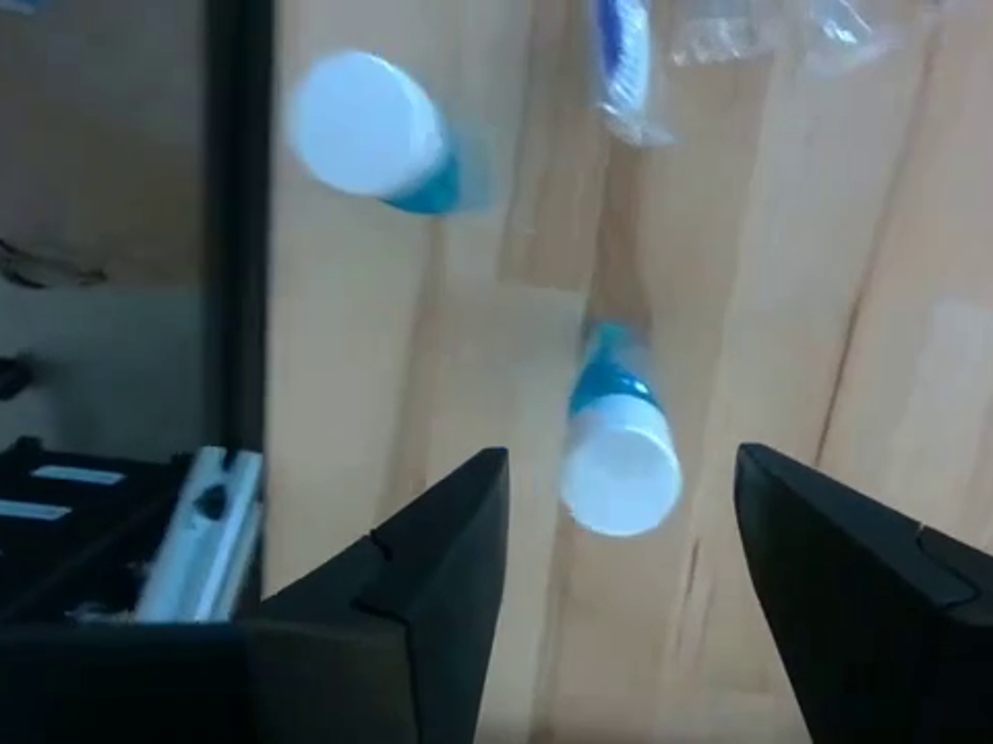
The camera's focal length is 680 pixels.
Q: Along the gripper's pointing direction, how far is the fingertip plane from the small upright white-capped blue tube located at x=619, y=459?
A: 1.5 cm along the approach axis.
